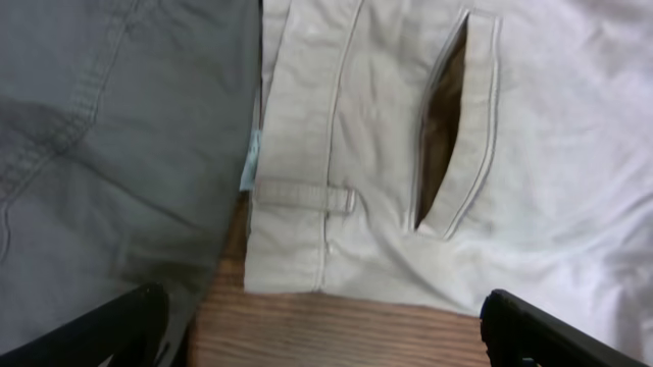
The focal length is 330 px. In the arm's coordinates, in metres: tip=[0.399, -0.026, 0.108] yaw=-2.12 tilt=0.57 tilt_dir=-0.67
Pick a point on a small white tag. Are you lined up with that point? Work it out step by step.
Small white tag: pixel (248, 174)
Where the gripper would land: (312, 261)
Error right in the image ≈ -0.038 m
Error up in the image ≈ 0.049 m
Image right, in the arm's axes = (cos(yaw), sin(yaw)) = (cos(-2.12), sin(-2.12)) = (-0.522, -0.853)
Image up, in the arm's axes = (-sin(yaw), cos(yaw)) = (0.853, -0.522)
Move = error right · image right + error up · image up = -0.038 · (-0.522, -0.853) + 0.049 · (0.853, -0.522) = (0.062, 0.007) m
New position = tip + move = (0.399, -0.026) + (0.062, 0.007) = (0.461, -0.019) m
Distance to move = √(0.062² + 0.007²) = 0.062 m
Lined up (within 0.02 m)? 0.062 ≥ 0.02, so no
